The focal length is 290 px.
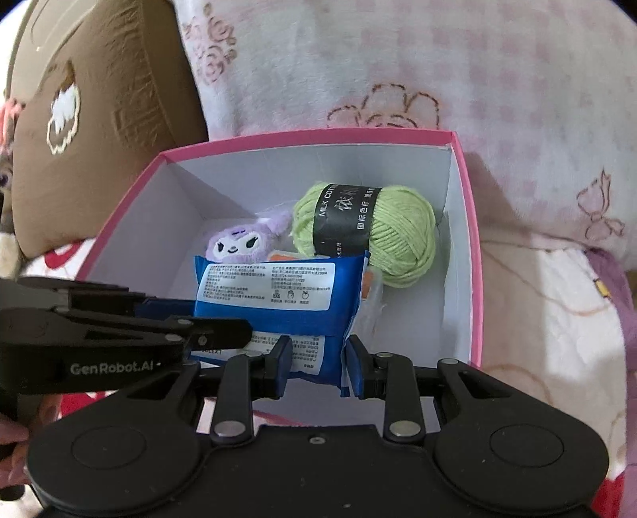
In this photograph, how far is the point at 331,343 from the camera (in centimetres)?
14.2

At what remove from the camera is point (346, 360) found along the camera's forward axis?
5.43 inches

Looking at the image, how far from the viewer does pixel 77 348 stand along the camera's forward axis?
7.3cm

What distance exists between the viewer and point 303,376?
142mm

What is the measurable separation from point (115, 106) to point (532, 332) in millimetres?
457

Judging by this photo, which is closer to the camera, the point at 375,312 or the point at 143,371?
the point at 143,371

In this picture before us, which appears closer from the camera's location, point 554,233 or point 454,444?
point 454,444

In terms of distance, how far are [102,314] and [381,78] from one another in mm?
234

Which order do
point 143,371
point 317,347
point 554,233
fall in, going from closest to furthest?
point 143,371, point 317,347, point 554,233

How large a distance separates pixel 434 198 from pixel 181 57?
0.994 ft

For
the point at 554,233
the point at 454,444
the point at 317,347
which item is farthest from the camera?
the point at 554,233

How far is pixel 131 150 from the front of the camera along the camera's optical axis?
0.26 metres

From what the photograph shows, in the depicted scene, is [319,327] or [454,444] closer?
[454,444]

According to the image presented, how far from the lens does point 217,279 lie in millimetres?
190

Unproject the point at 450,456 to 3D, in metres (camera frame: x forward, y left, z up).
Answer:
(0.046, -0.026, -0.035)

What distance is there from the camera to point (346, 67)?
185 millimetres

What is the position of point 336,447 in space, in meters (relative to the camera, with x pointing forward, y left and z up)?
(0.053, -0.004, -0.035)

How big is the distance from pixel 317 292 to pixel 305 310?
1.1 centimetres

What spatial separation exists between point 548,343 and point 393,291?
0.14 m

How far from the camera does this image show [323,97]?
207mm

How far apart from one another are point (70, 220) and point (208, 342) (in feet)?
1.48

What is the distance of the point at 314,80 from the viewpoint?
0.648ft

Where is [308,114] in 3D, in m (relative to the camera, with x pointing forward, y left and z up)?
(0.221, 0.006, 0.135)
